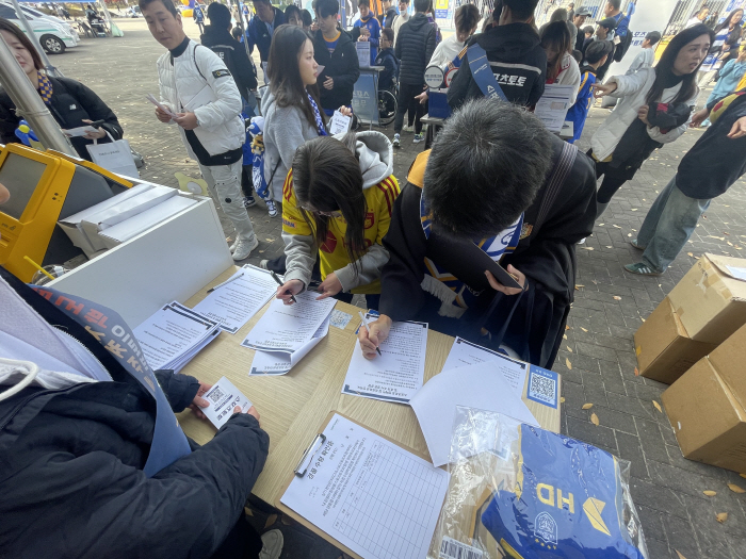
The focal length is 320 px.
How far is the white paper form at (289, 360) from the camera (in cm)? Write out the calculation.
Endpoints: (249, 371), (327, 333)
Actual span ≈ 34.0 cm
Span in the image = √((327 - 249)² + (371 - 333)²) = 87 px
Depth = focal length · actual span / span in the image = 320 · 34.0 / 87 = 125.1 cm
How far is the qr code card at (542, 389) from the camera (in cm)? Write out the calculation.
Endpoints: (530, 365), (556, 408)
Actual span ≈ 17.9 cm
Span in the image = √((556 - 530)² + (408 - 365)²) = 50 px
Depth = focal length · actual span / span in the image = 320 · 17.9 / 50 = 114.6 cm
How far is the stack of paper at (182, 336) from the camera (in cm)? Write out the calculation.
Endpoints: (152, 369), (207, 318)
Actual span ≈ 31.0 cm
Span in the image = √((207 - 152)² + (369 - 318)²) = 75 px
Depth = focal length · actual span / span in the image = 320 · 31.0 / 75 = 132.3 cm
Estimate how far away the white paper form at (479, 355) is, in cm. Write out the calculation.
Endpoints: (448, 353), (525, 378)
Actual span ≈ 30.9 cm
Span in the image = √((525 - 448)² + (378 - 353)²) = 81 px
Depth = focal length · actual span / span in the image = 320 · 30.9 / 81 = 122.1 cm
